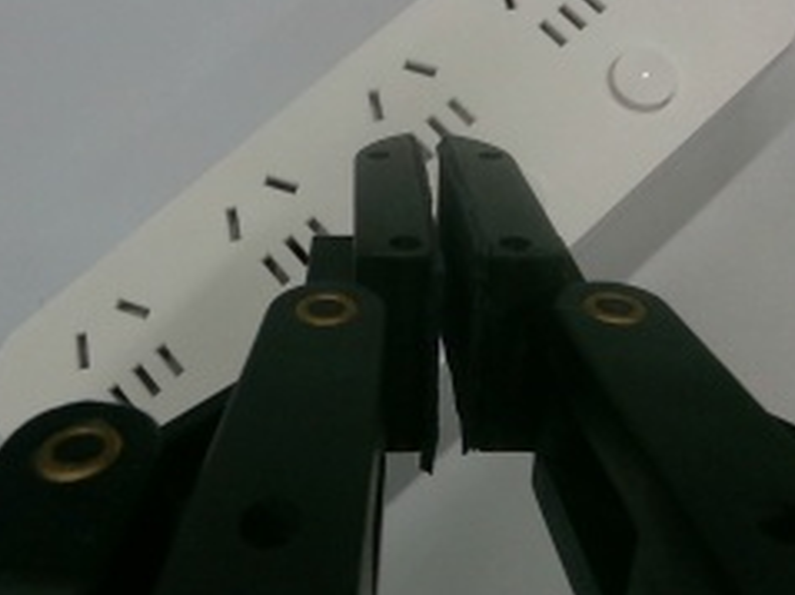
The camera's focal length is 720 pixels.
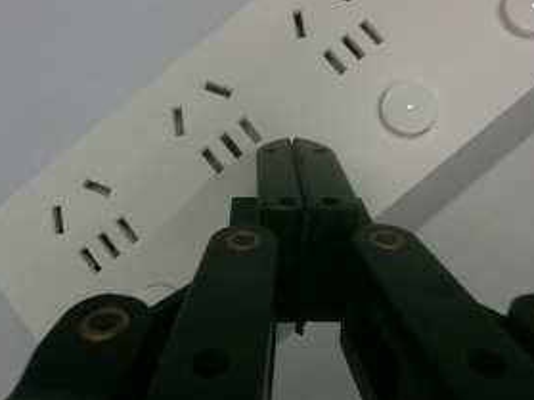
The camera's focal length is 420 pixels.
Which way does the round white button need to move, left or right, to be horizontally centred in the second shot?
Left.
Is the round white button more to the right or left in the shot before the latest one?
Right.
